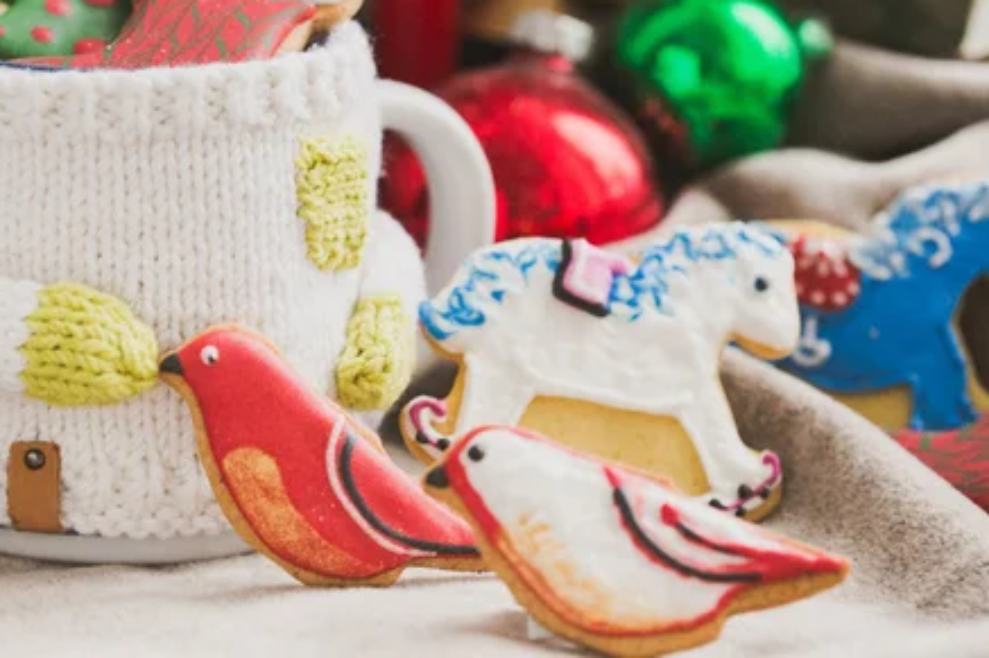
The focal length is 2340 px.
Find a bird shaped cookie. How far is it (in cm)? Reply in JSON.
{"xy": [306, 471], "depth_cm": 43.6}
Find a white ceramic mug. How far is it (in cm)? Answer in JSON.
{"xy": [132, 238], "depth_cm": 44.8}
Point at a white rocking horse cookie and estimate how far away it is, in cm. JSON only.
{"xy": [618, 353], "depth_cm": 47.5}
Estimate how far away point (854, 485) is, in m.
0.473
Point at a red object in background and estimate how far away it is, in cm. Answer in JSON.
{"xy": [542, 145], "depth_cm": 58.2}
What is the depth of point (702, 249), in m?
0.479
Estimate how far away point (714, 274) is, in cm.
47.7
